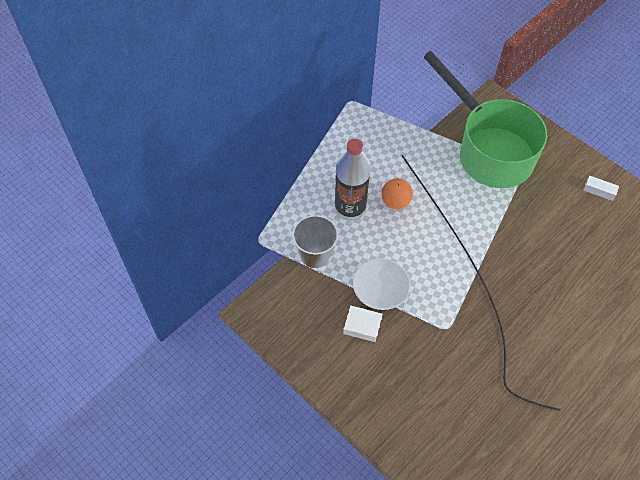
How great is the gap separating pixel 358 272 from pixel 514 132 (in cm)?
51.5

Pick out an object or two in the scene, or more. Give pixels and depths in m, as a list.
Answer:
- pot (496,136): 1.699 m
- cup (315,240): 1.553 m

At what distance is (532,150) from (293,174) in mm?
741

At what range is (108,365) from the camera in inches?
86.08

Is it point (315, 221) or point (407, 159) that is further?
point (407, 159)

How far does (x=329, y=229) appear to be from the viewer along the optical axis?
1509 mm

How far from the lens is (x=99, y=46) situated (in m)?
1.31

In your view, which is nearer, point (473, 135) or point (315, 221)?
point (315, 221)

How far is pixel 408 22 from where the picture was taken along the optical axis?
9.519 ft

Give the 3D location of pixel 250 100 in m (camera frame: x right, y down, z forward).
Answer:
(-0.162, -0.326, 1.767)

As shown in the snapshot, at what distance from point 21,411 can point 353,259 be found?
115.7cm

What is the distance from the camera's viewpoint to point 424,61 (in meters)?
2.80

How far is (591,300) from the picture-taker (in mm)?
1498

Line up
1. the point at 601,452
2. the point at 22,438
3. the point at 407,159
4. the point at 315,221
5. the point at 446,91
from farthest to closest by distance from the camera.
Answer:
the point at 446,91
the point at 22,438
the point at 407,159
the point at 315,221
the point at 601,452

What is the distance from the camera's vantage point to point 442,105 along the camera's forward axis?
269.1 cm

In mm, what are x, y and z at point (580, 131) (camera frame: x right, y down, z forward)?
(907, -378, 2635)

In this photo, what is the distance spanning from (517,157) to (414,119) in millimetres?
1023

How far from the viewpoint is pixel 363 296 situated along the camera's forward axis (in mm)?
1487
